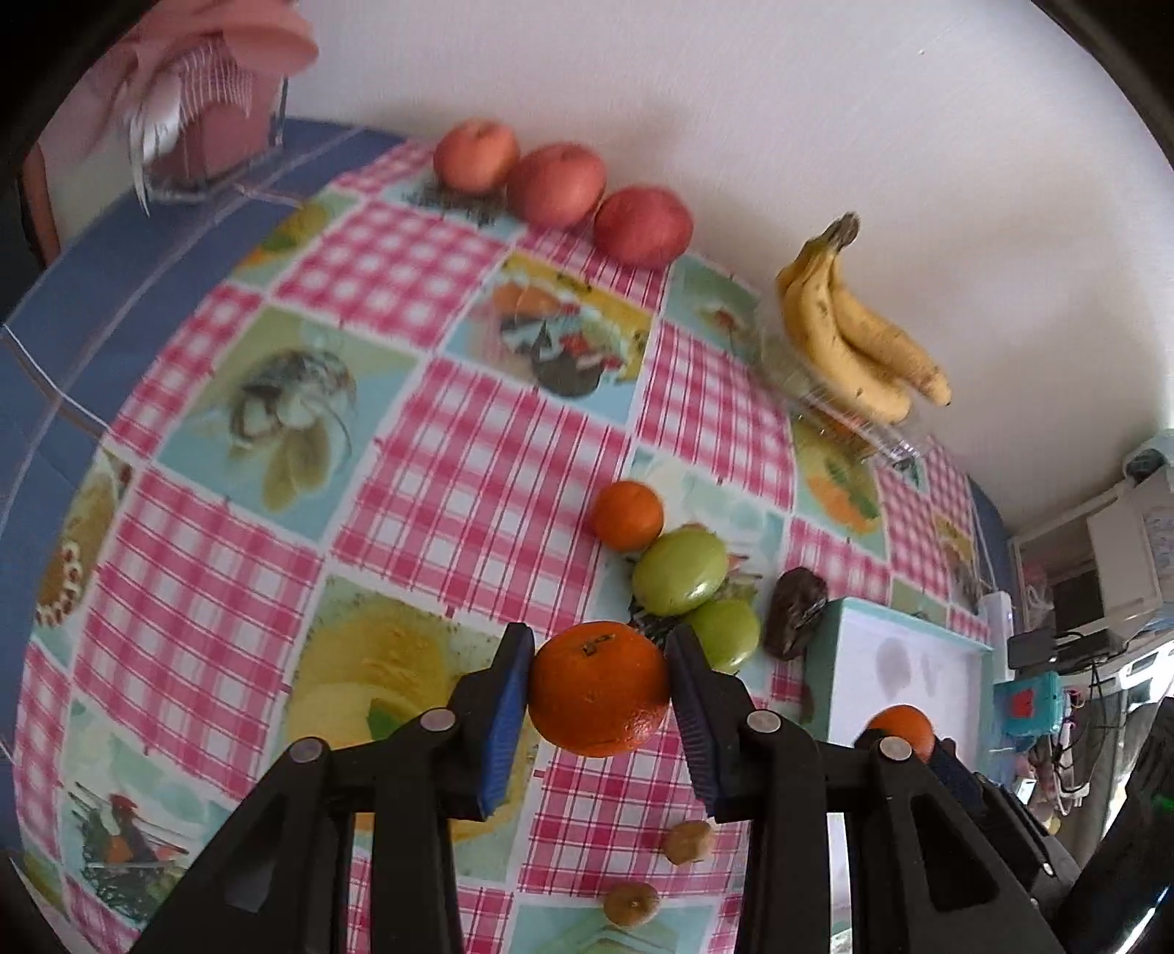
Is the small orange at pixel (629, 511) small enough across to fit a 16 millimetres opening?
Nope
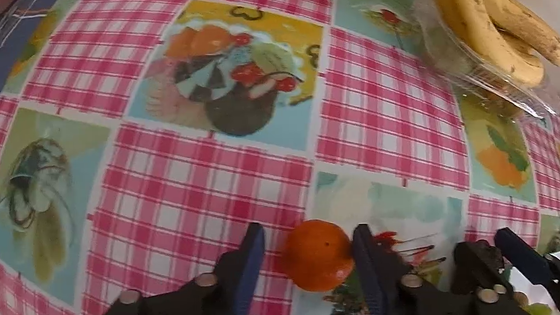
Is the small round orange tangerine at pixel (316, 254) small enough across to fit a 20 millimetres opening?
Nope
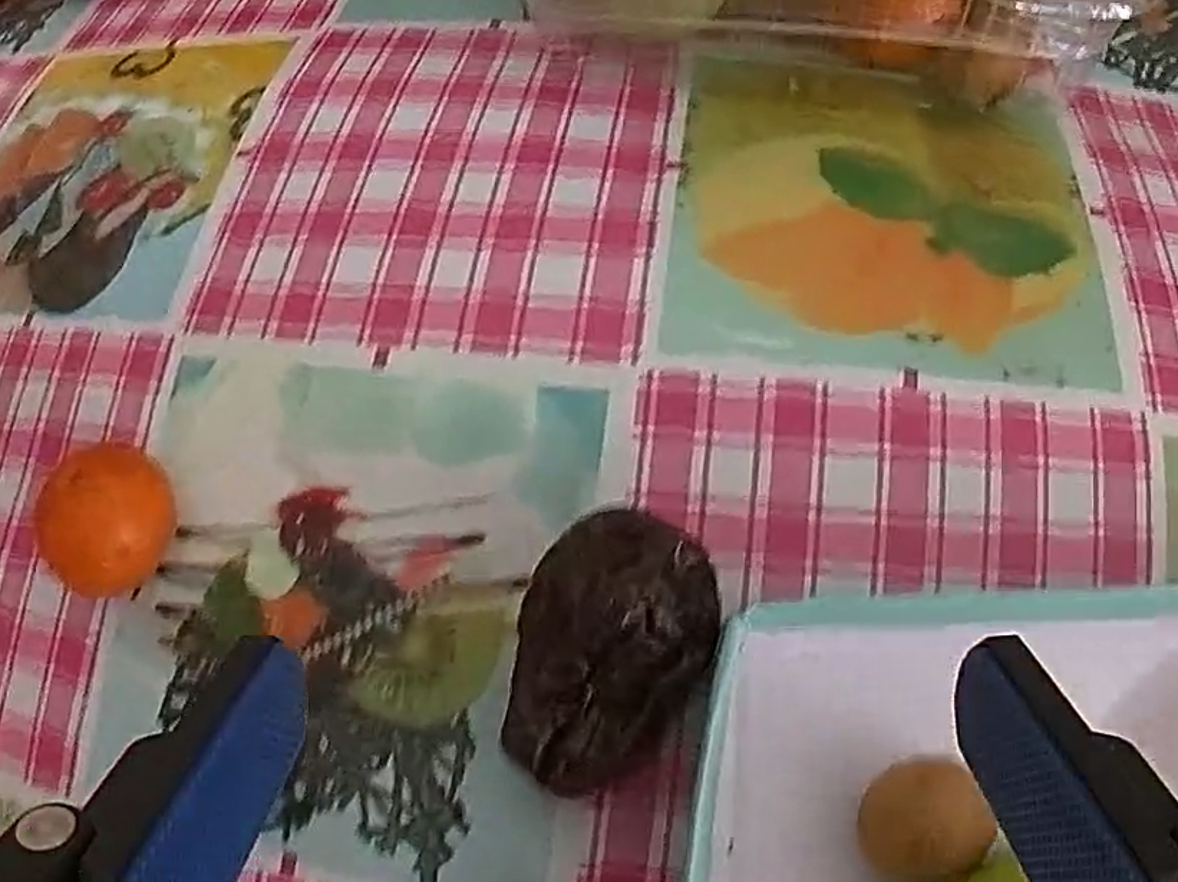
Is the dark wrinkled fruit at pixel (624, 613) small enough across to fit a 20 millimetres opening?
Nope
